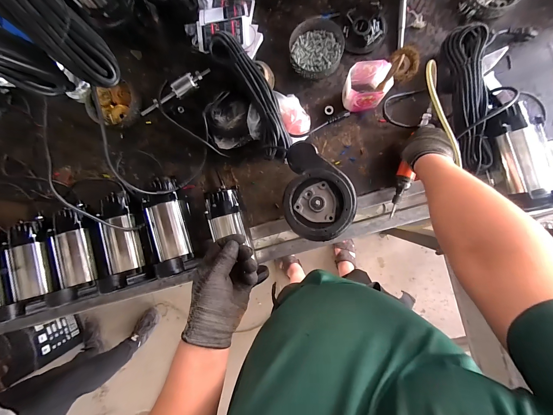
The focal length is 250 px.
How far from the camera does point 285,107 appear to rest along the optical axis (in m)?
0.598

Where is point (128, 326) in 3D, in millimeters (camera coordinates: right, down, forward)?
(-866, 694, 1447)

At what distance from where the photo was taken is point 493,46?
61.7cm

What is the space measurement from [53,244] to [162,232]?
0.895 feet

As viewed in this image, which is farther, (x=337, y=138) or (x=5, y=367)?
(x=5, y=367)

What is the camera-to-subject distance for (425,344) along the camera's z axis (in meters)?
0.288

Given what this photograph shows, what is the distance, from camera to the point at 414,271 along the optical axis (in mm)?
1420

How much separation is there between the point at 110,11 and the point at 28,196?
53.4 centimetres

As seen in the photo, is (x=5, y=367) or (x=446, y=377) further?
(x=5, y=367)

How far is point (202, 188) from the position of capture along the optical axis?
0.671 metres

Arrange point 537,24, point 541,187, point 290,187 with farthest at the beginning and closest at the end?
point 537,24, point 541,187, point 290,187

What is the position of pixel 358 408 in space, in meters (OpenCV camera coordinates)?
(0.073, 0.177, 0.218)

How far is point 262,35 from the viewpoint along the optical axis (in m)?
0.623

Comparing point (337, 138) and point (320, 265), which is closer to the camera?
point (337, 138)

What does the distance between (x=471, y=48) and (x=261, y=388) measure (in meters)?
0.779

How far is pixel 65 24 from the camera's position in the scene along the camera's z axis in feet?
0.878

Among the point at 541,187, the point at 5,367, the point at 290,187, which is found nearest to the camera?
the point at 290,187

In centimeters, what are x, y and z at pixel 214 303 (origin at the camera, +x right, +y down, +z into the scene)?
(-8.2, 12.8, 33.1)

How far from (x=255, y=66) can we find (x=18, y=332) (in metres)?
1.581

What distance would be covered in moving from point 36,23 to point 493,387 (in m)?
0.519

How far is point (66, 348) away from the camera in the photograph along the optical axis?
1358 mm

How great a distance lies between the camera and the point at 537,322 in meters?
0.212

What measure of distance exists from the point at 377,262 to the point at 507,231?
3.861ft
